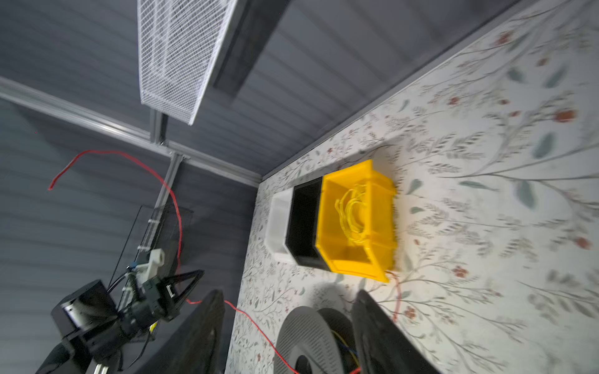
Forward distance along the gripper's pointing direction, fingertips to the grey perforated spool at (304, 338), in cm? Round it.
Approx. 16 cm.

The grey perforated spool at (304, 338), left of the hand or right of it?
Right, no doubt.

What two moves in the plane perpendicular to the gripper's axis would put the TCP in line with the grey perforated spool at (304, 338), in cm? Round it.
The gripper should go 3 cm right and 32 cm down.

